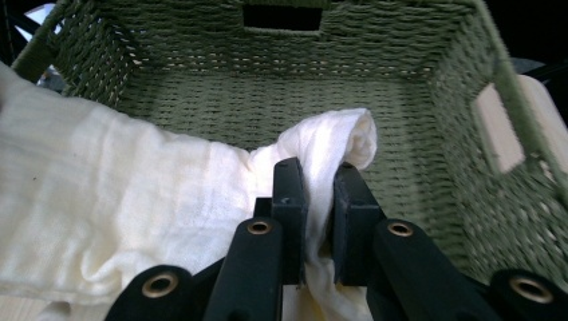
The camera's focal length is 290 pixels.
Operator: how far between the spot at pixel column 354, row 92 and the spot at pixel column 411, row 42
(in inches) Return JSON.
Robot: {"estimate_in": 3.2}
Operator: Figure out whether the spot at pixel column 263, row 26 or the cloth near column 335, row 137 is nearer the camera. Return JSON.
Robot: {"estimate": "cloth near column 335, row 137"}
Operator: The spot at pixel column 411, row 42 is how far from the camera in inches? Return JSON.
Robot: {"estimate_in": 12.5}
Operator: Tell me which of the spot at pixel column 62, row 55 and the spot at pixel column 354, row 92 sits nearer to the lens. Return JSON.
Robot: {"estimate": "spot at pixel column 62, row 55"}
